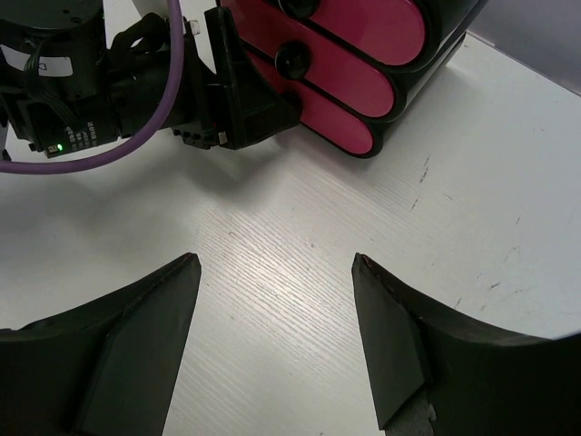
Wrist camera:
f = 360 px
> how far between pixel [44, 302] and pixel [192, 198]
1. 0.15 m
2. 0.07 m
1
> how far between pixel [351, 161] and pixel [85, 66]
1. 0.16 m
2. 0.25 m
2
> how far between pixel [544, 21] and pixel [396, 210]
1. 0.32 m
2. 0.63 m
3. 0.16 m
1
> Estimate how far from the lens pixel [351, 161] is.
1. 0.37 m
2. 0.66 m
1
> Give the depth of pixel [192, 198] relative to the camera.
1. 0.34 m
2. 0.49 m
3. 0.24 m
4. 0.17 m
1
